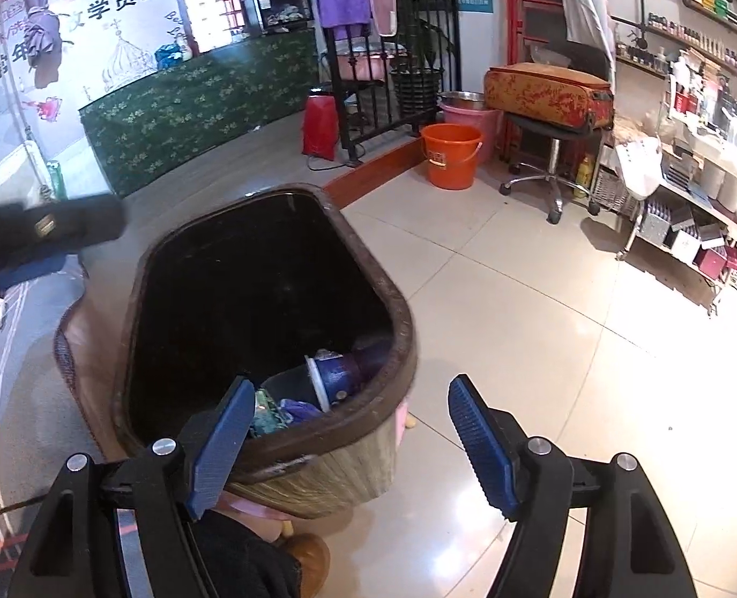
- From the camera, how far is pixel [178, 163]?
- Around 1.88 meters
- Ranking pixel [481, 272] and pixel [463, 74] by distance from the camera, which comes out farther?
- Pixel [463, 74]
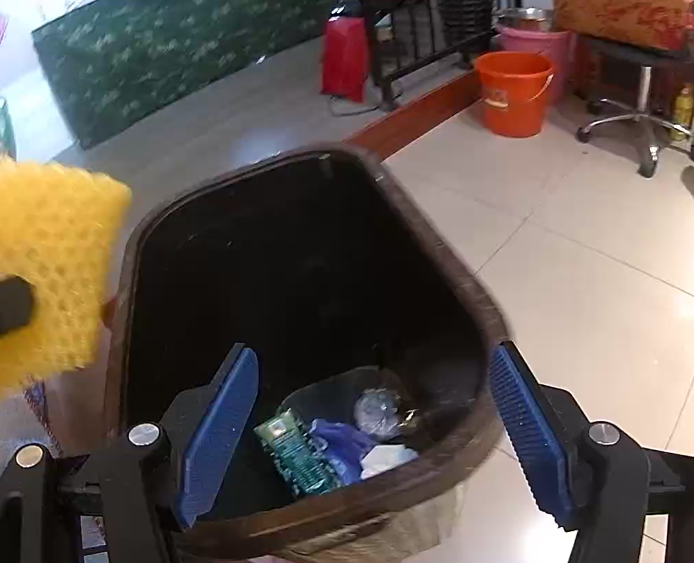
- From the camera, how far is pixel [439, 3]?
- Around 1.43 meters
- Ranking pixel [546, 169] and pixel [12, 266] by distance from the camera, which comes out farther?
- Pixel [546, 169]
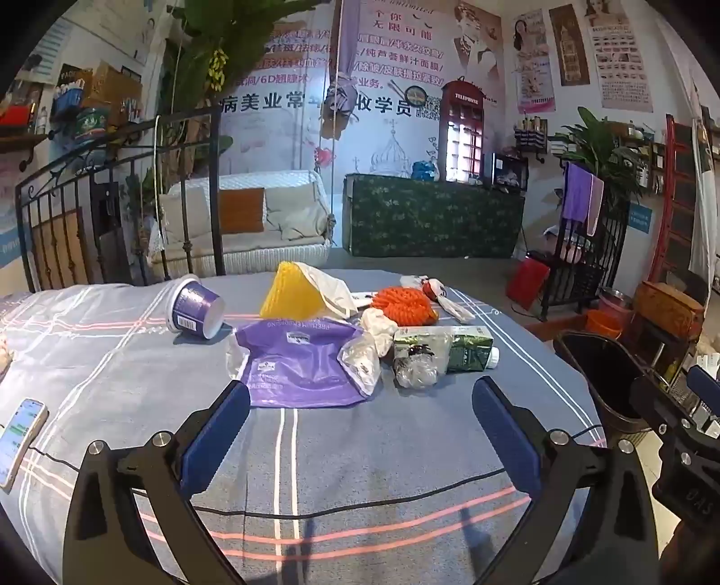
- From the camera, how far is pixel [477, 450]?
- Around 0.20 meters
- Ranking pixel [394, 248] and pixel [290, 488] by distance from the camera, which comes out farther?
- Pixel [394, 248]
